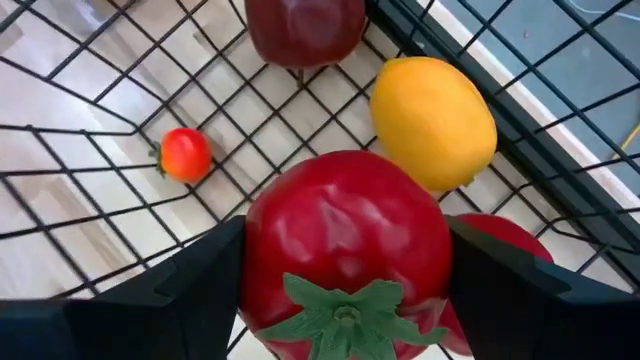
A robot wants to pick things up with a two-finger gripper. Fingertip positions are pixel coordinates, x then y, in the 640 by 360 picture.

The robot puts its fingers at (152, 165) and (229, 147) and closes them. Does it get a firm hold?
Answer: Yes

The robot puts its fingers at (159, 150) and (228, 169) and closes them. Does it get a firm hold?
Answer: Yes

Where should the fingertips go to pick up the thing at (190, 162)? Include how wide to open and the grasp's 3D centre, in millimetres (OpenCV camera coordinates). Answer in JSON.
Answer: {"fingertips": [[158, 140], [233, 178]], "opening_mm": 57, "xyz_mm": [-79, -12, 209]}

